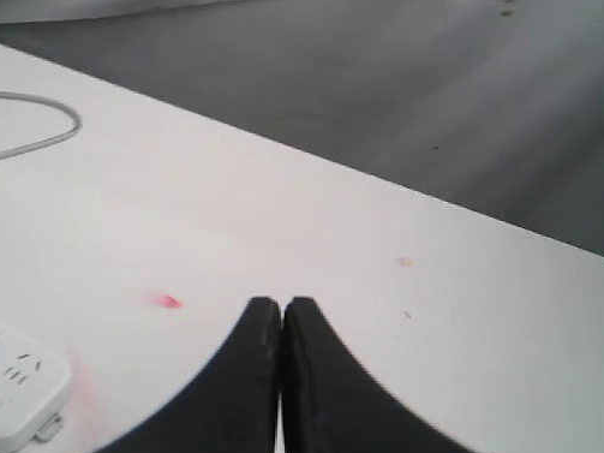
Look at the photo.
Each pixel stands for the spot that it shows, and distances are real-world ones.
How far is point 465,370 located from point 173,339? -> 25.8 centimetres
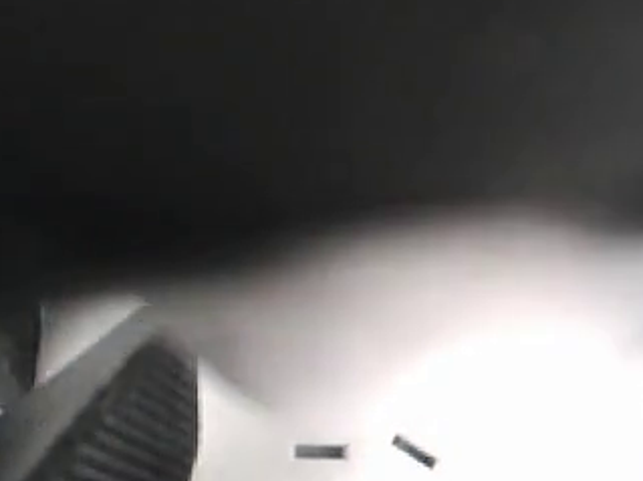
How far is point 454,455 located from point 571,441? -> 4.2 centimetres
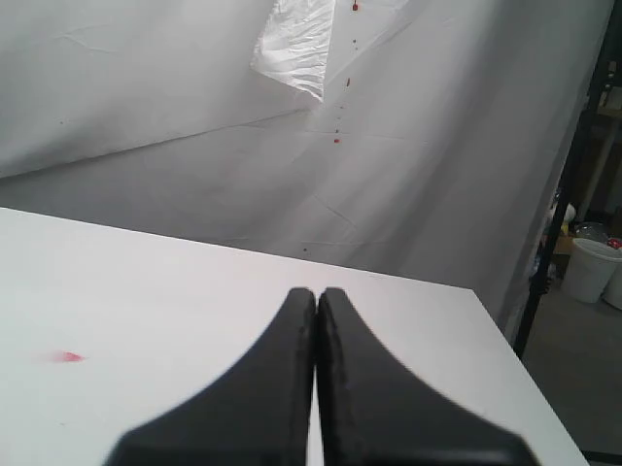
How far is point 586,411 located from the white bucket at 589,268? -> 67.3 centimetres
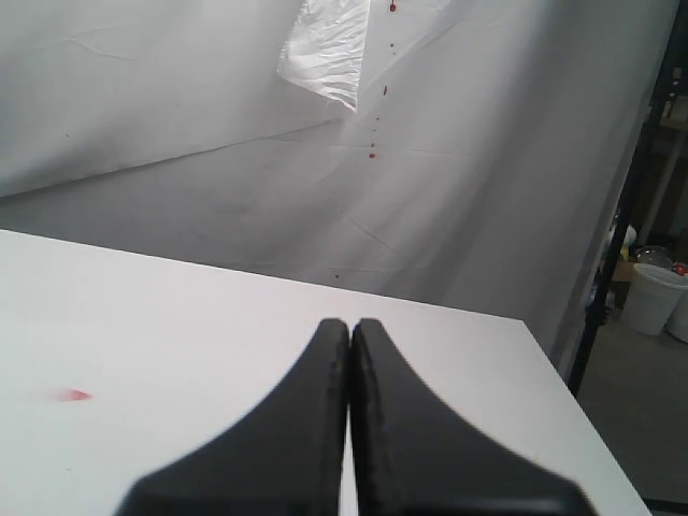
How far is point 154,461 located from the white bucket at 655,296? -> 190.1 centimetres
